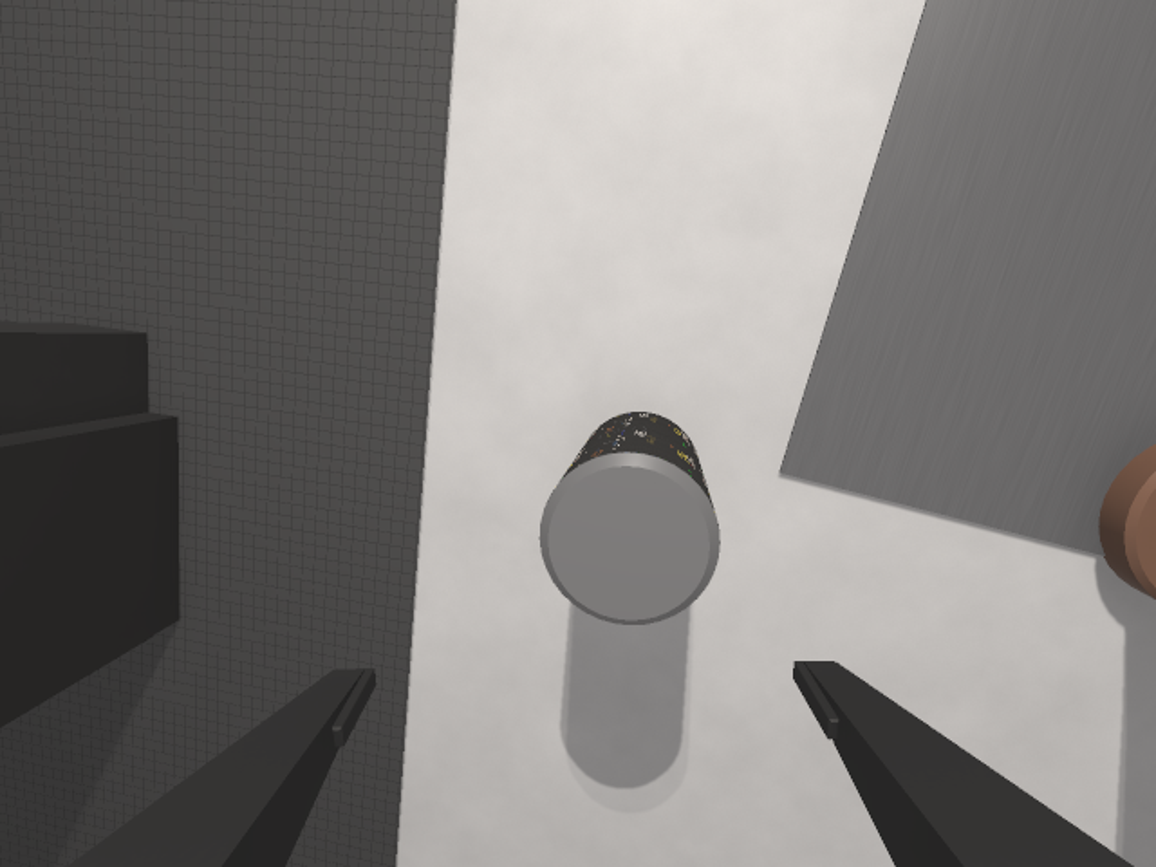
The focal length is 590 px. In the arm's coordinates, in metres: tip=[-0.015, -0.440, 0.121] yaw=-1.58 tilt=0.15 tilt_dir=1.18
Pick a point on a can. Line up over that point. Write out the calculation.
Can: at (633, 522)
Going straight down, the gripper lands at: (616, 529)
Gap right in the image ≈ 0.007 m
Gap up in the image ≈ 0.003 m
Image right, in the arm's axes = (cos(yaw), sin(yaw)) = (cos(-1.58), sin(-1.58)) = (-0.009, -1.000)
Image up, in the arm's axes = (-sin(yaw), cos(yaw)) = (1.000, -0.009)
Move = gap right * image right + gap up * image up = 0.007 * (-0.009, -1.000) + 0.003 * (1.000, -0.009) = (0.003, -0.007) m
Target = tip + move = (-0.015, -0.440) + (0.003, -0.007) = (-0.012, -0.447) m
Length of the move = sqrt(0.003^2 + (-0.007)^2) = 0.008 m
Lined up before the move (within 0.02 m)? 0.008 < 0.02, so yes
